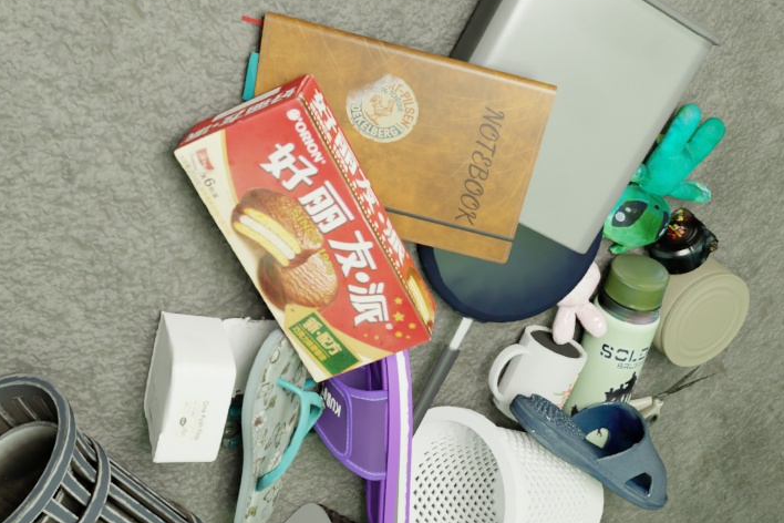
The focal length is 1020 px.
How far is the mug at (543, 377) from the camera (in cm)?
111.5
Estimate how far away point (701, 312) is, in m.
1.155
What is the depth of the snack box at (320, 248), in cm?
83.6
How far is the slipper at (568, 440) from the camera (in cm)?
109.8
